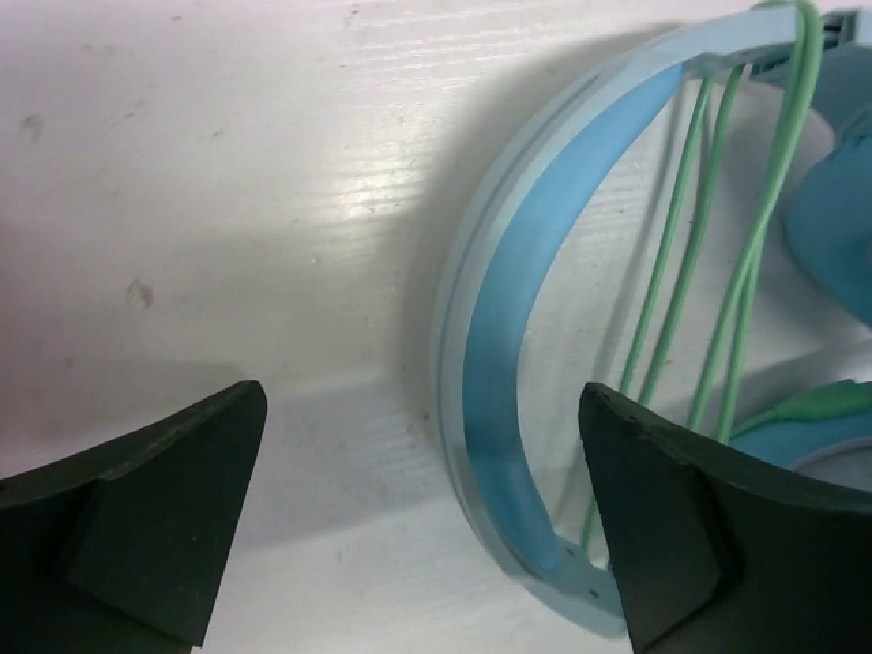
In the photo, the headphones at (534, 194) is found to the right of the gripper.
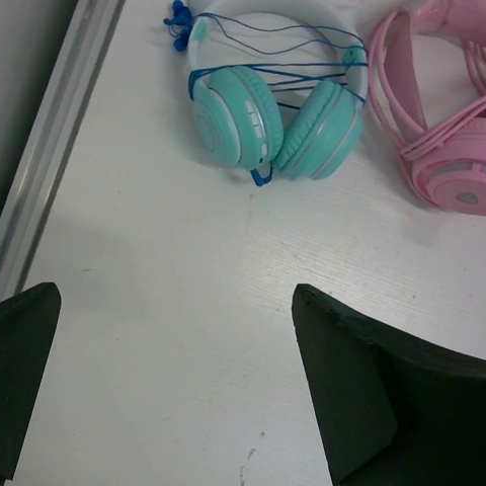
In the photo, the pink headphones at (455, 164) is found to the right of the gripper.
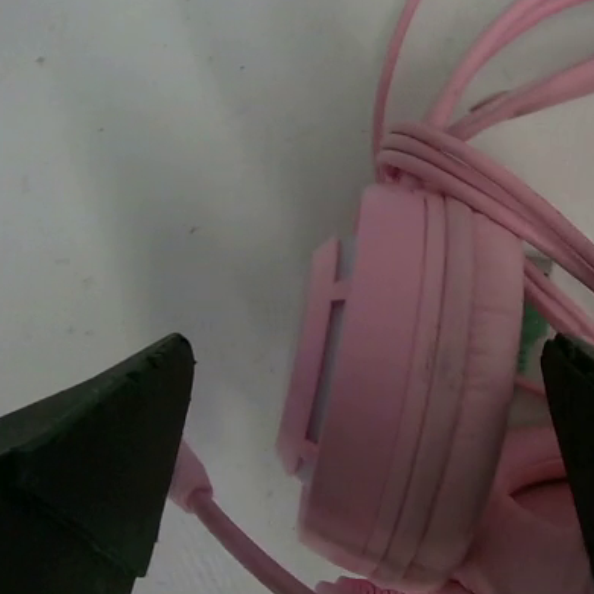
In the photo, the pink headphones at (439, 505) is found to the right of the gripper.
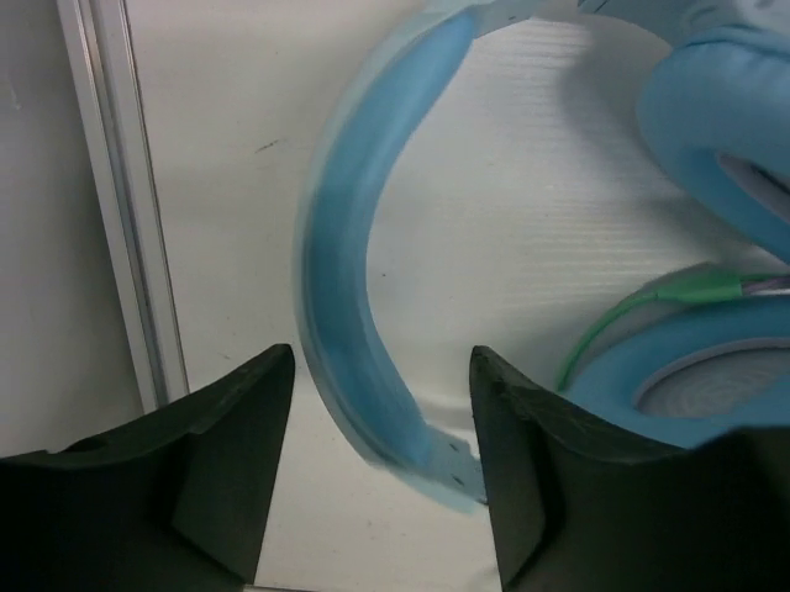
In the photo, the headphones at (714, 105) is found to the right of the gripper.
